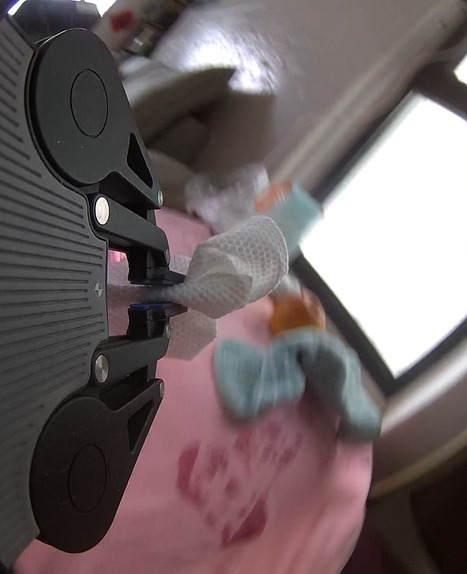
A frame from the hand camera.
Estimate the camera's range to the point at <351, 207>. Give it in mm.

536mm

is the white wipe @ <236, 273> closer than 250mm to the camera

yes

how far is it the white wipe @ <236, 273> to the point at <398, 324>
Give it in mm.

441mm

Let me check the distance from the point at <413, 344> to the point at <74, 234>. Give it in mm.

512mm

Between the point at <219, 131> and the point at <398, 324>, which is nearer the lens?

the point at <398, 324>

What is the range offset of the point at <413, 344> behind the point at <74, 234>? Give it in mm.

354mm

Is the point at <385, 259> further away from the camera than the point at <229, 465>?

yes

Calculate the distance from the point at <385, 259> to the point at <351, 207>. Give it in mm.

144mm

